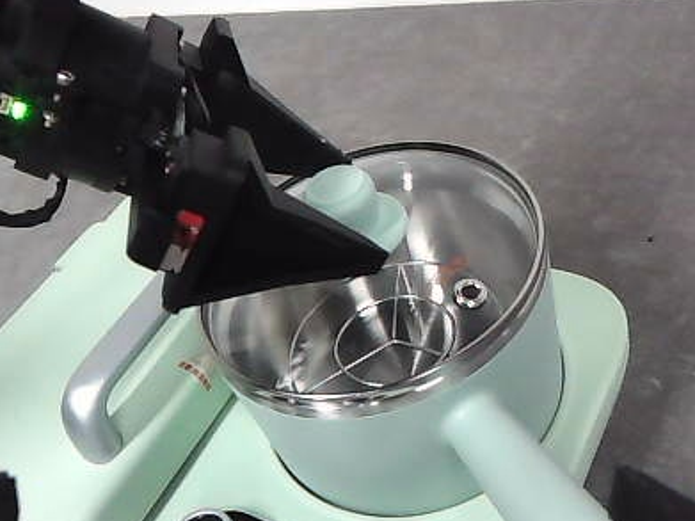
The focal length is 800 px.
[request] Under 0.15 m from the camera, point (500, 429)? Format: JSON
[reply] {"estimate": false}
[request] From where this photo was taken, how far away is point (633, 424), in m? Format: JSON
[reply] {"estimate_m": 0.420}
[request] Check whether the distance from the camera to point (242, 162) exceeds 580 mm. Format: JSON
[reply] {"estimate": false}
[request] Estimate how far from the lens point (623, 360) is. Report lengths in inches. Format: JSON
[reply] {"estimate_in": 15.4}
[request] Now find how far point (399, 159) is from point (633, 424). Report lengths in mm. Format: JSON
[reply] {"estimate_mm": 185}
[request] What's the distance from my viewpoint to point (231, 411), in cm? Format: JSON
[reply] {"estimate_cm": 42.9}
